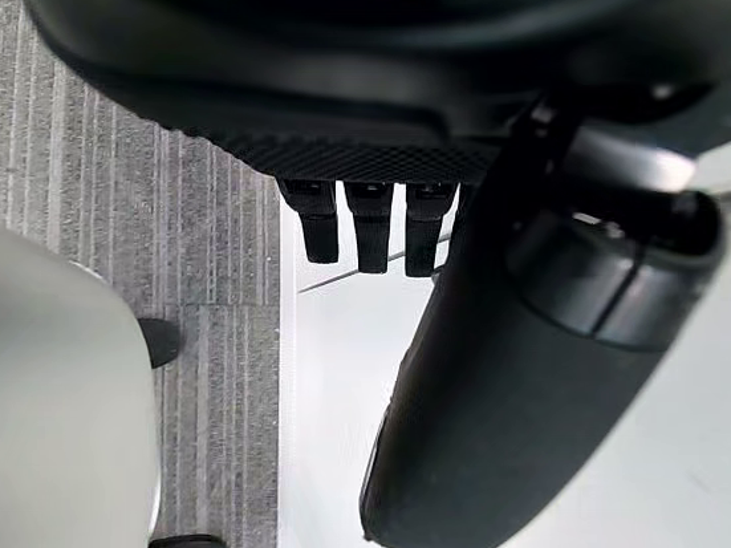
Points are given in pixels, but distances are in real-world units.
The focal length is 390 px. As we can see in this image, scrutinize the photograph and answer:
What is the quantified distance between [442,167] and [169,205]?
0.600m

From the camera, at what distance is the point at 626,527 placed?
12.0cm

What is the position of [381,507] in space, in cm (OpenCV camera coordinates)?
(0.3, 4.8, 7.8)

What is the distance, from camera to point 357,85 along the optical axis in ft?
0.156

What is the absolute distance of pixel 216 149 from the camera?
630mm

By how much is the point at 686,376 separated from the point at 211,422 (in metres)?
0.588

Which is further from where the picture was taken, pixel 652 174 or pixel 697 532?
pixel 697 532

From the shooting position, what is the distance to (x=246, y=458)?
1.910ft

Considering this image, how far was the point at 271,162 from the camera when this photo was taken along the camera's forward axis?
0.279 feet

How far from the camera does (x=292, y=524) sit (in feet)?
1.681

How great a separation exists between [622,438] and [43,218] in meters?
0.654

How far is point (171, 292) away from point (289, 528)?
0.360 meters

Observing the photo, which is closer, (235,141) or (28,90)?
(235,141)

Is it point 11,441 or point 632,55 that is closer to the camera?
point 632,55

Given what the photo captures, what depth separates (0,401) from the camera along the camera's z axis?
0.124 m

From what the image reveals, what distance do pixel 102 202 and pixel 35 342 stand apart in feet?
1.626

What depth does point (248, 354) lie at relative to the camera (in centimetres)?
60.5

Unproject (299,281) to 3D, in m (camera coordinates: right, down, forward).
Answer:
(-0.088, 0.011, 0.539)

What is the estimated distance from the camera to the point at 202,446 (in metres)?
0.563

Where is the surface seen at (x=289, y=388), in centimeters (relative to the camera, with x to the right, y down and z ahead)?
(-10.6, 16.2, 56.2)

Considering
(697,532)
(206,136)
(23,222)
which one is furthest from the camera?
(23,222)

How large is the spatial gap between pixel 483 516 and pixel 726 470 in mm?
80

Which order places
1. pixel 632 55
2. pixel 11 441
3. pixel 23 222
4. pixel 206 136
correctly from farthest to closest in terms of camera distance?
pixel 23 222, pixel 11 441, pixel 206 136, pixel 632 55
